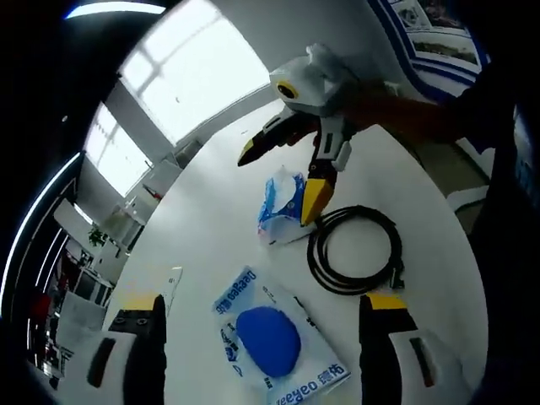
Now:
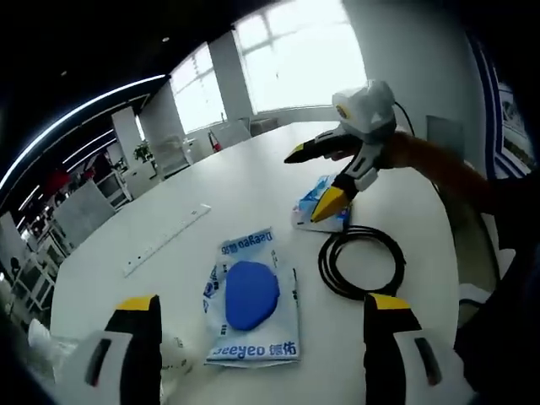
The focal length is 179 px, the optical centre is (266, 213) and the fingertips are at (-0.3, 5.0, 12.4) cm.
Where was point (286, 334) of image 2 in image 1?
[325, 359]
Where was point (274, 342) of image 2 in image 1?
[319, 372]
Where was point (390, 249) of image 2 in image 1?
[373, 219]
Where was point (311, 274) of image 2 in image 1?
[312, 290]
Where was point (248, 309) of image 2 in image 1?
[278, 354]
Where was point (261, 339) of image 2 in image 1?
[306, 375]
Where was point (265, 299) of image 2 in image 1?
[286, 337]
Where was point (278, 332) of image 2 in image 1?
[316, 361]
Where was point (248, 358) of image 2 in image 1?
[306, 397]
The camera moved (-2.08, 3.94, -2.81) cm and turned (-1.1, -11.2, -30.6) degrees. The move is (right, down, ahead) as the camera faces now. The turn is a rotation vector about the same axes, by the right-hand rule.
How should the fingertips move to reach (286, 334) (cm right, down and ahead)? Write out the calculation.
Match in image 1: (325, 359)
Lens distortion: too large to triangulate
Estimated depth ≈ 15.9 cm
Right of the camera ≈ 2.1 cm
Down from the camera ≈ 12.9 cm
From the fingertips = (right, down, depth) - fingertips = (2.1, 12.9, 15.9) - (-0.3, 5.0, 12.4) = (2.4, 7.9, 3.5) cm
Between the fingers? no
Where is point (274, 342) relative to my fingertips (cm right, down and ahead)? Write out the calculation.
Match in image 1: (319, 372)
Lens distortion: too large to triangulate
Estimated depth ≈ 15.6 cm
Right of the camera ≈ 0.8 cm
Down from the camera ≈ 13.9 cm
From the fingertips = (right, down, depth) - fingertips = (0.8, 13.9, 15.6) - (-0.3, 5.0, 12.4) = (1.1, 8.9, 3.2) cm
Between the fingers? no
